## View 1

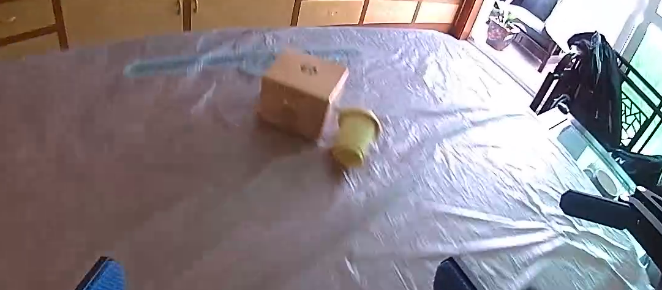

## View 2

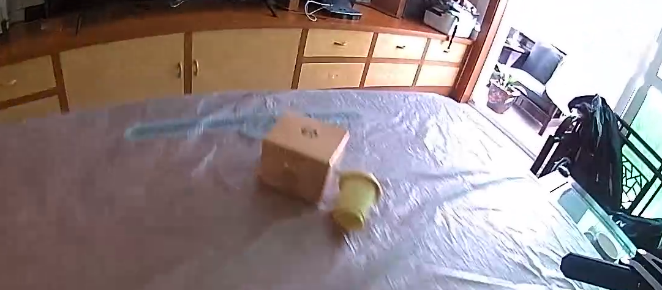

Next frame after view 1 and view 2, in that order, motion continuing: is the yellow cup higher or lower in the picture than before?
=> lower
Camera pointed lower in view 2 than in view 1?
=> no
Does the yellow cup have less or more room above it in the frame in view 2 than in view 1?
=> more
